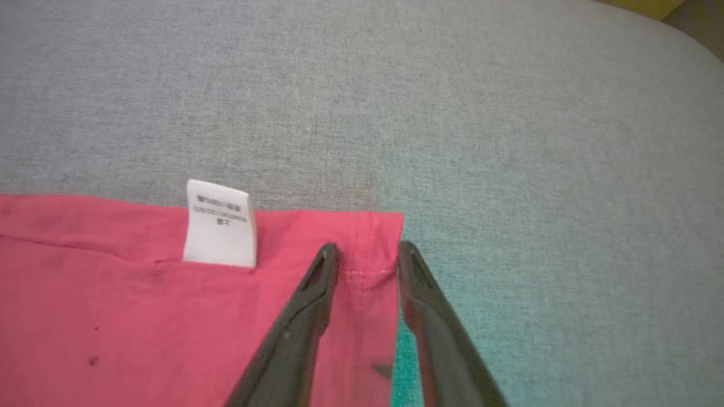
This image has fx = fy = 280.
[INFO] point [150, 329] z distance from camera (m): 0.102
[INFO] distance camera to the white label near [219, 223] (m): 0.102
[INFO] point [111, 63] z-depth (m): 0.153
